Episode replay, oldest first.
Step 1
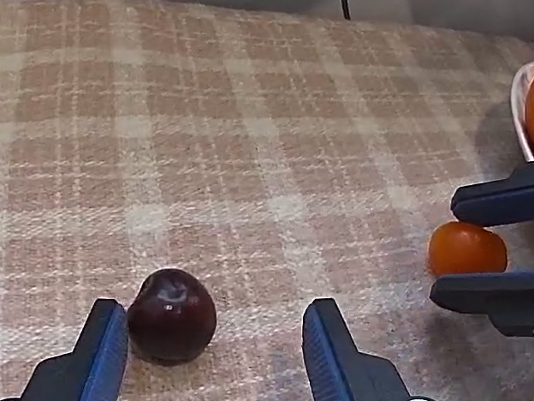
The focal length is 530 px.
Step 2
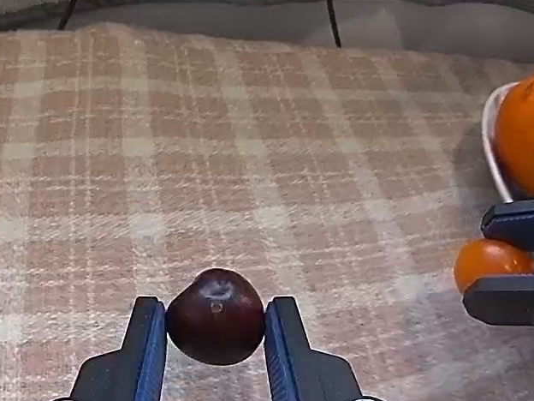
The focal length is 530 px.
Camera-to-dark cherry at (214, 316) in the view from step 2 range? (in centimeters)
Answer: 11.6cm
